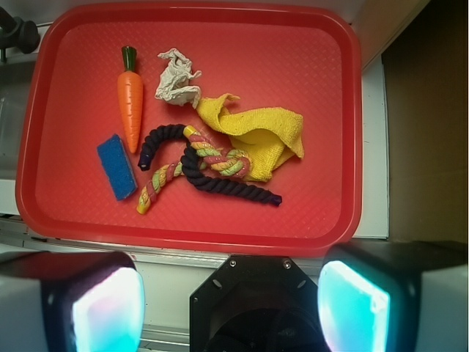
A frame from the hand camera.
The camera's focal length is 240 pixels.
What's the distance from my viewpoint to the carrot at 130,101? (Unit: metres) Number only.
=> 0.287
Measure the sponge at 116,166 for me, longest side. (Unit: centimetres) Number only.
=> 7.4
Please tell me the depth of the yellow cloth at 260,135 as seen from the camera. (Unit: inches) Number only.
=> 10.4
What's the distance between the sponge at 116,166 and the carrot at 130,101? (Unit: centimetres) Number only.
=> 8.0
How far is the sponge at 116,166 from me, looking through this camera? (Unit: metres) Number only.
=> 0.288
